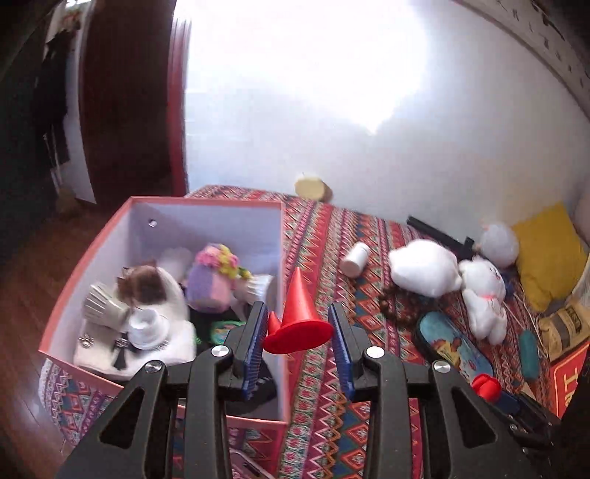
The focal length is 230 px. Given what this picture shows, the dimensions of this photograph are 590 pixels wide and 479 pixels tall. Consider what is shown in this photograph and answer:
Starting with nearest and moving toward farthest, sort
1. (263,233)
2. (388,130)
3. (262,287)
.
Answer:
(262,287) < (263,233) < (388,130)

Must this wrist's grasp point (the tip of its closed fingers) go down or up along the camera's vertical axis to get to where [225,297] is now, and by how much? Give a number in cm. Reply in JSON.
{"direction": "down", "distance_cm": 3.3}

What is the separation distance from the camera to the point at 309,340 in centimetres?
10.7

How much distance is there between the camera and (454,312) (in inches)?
15.75

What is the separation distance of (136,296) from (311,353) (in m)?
0.277

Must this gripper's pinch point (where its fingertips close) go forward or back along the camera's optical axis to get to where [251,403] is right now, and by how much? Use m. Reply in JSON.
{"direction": "forward", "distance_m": 0.082}

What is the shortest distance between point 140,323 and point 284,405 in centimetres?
19.8

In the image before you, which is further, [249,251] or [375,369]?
[249,251]

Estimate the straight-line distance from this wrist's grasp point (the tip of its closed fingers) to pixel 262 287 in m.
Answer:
0.204

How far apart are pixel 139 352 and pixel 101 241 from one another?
0.194 meters

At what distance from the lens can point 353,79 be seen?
1.605 feet

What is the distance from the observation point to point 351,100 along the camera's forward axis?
1.737 feet

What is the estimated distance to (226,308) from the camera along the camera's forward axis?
1.026ft

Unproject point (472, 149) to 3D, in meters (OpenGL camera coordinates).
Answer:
(0.547, 0.310, -0.491)

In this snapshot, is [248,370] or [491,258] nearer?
[248,370]

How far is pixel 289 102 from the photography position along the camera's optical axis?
57.5cm

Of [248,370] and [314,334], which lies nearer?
[248,370]

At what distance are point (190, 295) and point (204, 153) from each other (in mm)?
642

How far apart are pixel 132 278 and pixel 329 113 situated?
63.0cm

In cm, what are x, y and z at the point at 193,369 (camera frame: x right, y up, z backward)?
(-3.5, -4.2, -6.6)

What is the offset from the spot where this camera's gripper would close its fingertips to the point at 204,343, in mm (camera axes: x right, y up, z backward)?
(-121, -89, -137)

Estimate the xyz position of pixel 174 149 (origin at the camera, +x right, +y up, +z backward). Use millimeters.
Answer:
(-468, 391, -735)

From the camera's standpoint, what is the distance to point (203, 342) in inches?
10.62

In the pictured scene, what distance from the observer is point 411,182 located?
2.050 feet

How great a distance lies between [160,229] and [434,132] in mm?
750

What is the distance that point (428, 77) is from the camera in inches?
16.32

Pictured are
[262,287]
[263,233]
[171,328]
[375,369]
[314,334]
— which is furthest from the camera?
[263,233]
